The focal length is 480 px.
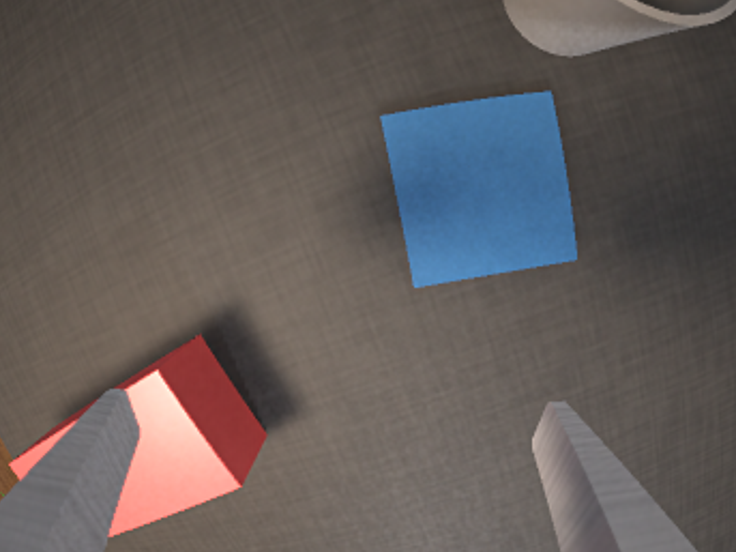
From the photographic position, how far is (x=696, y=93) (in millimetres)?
174

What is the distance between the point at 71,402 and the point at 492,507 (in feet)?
0.77

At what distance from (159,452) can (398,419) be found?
0.11 metres

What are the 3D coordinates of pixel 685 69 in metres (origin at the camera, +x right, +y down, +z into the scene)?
(0.145, -0.098, 0.172)

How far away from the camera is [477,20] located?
176 millimetres

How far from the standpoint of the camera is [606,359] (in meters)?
0.20

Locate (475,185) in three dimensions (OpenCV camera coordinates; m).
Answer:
(0.043, -0.036, 0.186)

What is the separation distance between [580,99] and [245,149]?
0.468ft

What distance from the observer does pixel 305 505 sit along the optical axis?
8.84 inches

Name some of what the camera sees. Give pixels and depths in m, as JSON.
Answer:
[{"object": "block", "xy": [179, 437], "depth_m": 0.171}, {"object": "tile", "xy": [481, 187], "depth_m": 0.186}]

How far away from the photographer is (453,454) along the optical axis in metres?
0.21

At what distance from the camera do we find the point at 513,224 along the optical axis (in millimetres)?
188

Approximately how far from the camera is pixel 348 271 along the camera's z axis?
200 millimetres

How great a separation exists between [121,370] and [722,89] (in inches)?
12.86

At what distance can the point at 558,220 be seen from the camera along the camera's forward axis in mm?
186
